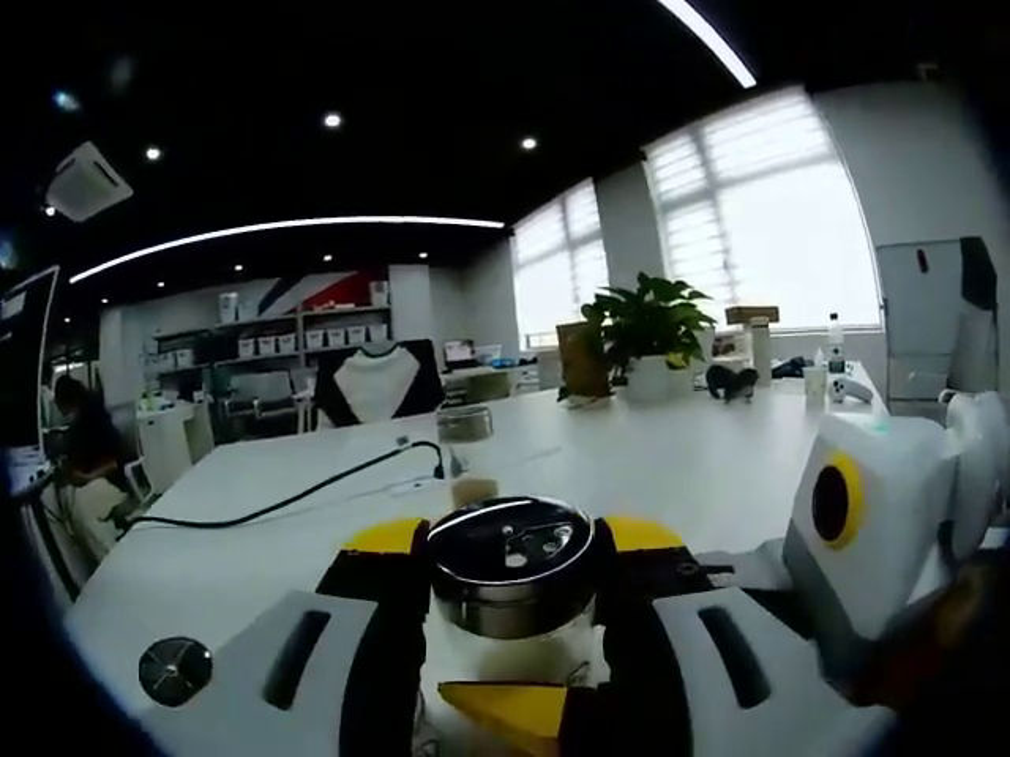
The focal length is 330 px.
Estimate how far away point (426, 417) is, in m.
1.005
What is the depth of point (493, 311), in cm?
507.1
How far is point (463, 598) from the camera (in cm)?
7.7
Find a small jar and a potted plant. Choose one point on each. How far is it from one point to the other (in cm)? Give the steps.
Small jar: pixel (464, 426), depth ≈ 29.9 cm
Potted plant: pixel (643, 330), depth ≈ 85.9 cm
Difference in the image plane ≈ 43.1 cm
Depth difference = 85.9 - 29.9 = 56.0 cm
Total distance = √(difference in the image plane² + depth difference²) = √(43.1² + 56.0²) = 70.7 cm
